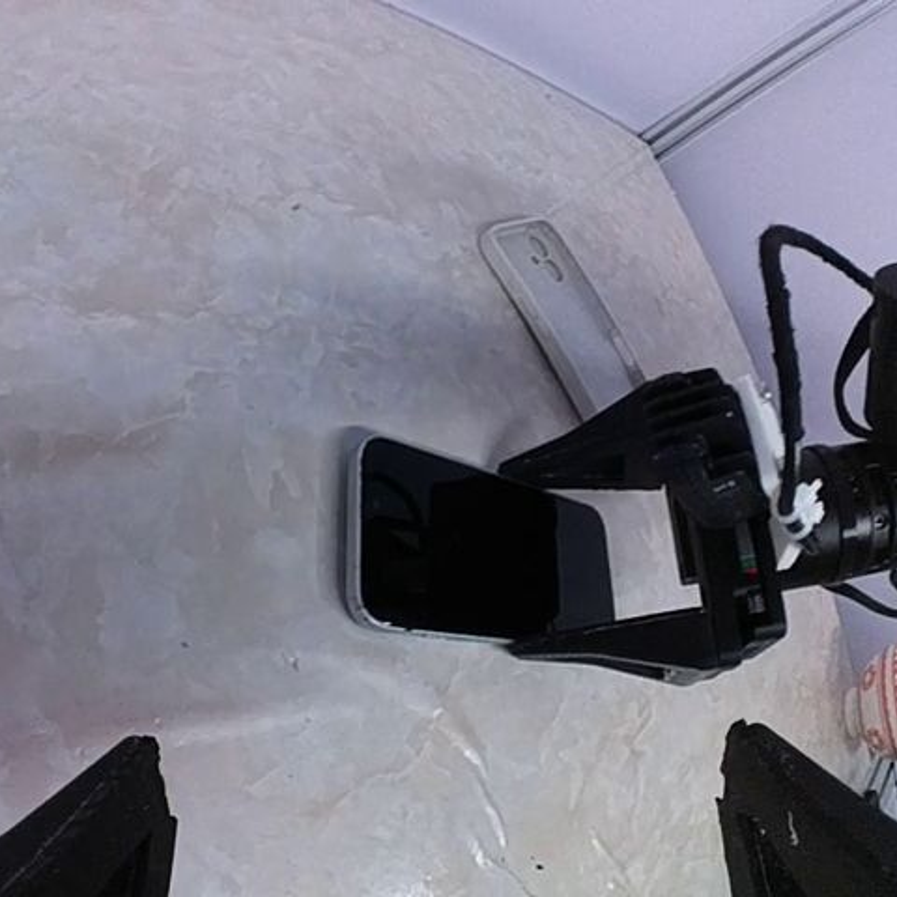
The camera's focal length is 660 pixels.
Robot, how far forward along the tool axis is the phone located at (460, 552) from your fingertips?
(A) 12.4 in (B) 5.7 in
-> (B)
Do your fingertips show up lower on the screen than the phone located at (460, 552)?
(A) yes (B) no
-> (A)
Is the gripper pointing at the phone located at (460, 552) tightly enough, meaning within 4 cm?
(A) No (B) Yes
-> (A)
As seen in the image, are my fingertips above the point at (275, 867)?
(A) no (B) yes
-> (B)
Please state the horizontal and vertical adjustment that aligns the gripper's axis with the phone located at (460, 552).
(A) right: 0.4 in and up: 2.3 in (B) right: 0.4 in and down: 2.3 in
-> (B)
